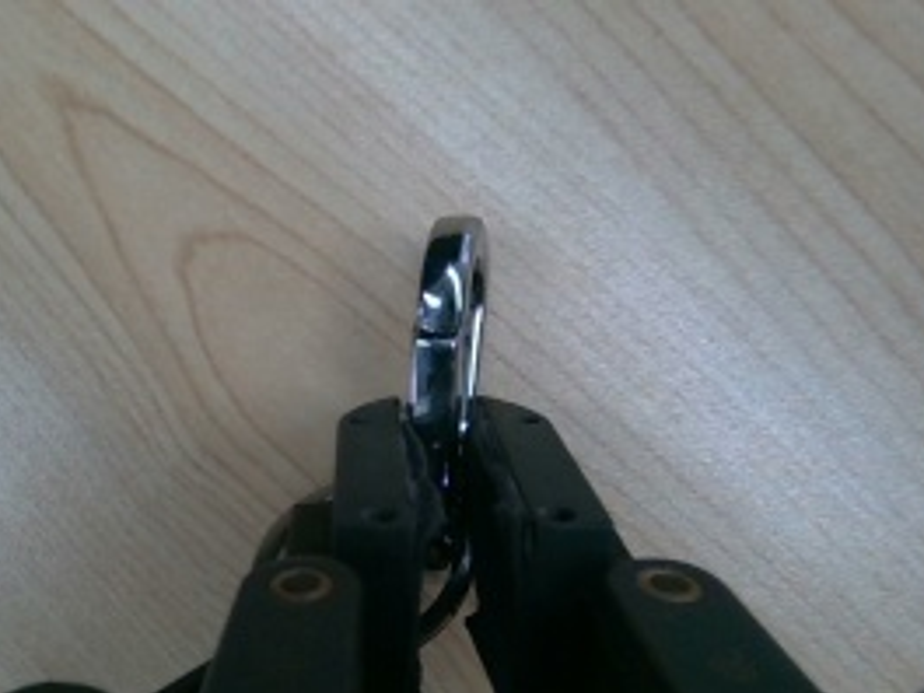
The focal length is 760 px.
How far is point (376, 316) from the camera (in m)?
0.114
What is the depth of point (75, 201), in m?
0.114
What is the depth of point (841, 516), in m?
0.113
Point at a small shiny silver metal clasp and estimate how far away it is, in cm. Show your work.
Pixel: (453, 271)
Edge pixels: (435, 477), (457, 219)
Size in pixels = √((457 − 435)² + (477 − 219)²) = 259 px
Actual size ≈ 3.0 cm
Distance from the camera = focal length × actual size ÷ size in pixels = 760 × 3.0 ÷ 259 = 8.8 cm
